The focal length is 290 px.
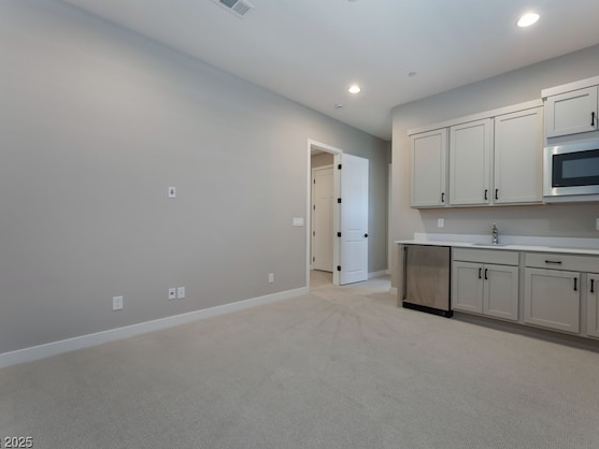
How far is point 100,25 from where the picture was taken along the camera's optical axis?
8.93 feet

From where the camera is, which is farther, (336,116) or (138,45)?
(336,116)

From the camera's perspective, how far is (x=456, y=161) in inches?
138

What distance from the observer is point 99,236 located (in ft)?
8.95

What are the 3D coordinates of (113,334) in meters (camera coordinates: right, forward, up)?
(-1.72, 2.79, -1.03)

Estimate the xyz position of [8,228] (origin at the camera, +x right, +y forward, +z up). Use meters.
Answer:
(-2.21, 2.35, -0.03)

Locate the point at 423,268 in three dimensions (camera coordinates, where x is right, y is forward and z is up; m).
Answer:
(1.57, 3.54, -0.55)

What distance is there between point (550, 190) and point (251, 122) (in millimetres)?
3429

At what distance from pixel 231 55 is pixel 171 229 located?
2.00 metres

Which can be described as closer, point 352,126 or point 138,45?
point 138,45

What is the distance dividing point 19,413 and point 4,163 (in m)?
1.76

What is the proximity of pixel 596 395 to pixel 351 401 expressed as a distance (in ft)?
5.23

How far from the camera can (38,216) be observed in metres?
2.46

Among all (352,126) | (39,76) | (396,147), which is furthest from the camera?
(352,126)

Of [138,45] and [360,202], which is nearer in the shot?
[138,45]

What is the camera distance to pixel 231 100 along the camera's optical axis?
11.9 feet

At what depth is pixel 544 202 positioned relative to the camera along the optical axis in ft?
9.03

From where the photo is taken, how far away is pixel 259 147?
12.9ft

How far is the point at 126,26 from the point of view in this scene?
283 centimetres

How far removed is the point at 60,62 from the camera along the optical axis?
2545 millimetres

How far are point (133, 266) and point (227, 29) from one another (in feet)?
8.02

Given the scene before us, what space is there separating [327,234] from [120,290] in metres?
4.29

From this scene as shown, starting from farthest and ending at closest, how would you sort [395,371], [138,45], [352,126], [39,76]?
[352,126] > [138,45] > [39,76] > [395,371]
